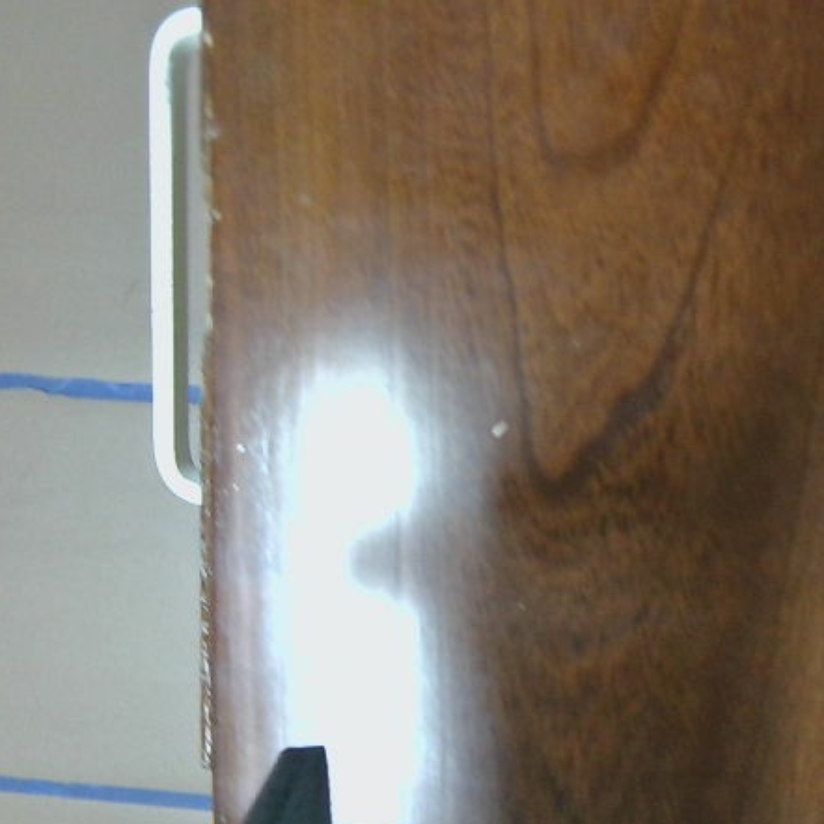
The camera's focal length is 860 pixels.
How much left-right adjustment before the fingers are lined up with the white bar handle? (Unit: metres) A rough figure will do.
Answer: 0.13 meters to the left.
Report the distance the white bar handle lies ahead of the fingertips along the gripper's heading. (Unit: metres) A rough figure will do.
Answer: Around 0.15 meters.
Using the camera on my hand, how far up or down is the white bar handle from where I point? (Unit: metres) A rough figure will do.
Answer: 0.18 meters up.
